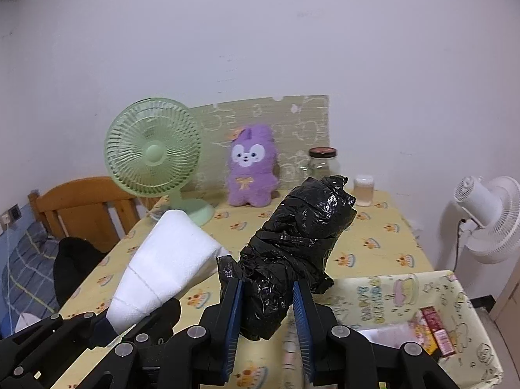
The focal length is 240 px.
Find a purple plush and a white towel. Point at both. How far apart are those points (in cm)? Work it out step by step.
Purple plush: pixel (252, 181), depth ≈ 60.3 cm
White towel: pixel (176, 255), depth ≈ 13.9 cm
Difference in the image plane ≈ 13.2 cm
Depth difference = 60.3 − 13.9 = 46.4 cm
Distance = √(difference in the image plane² + depth difference²) = √(13.2² + 46.4²) = 48.2 cm
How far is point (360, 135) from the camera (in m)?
0.611
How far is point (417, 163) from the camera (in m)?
0.621
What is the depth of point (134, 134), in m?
0.397
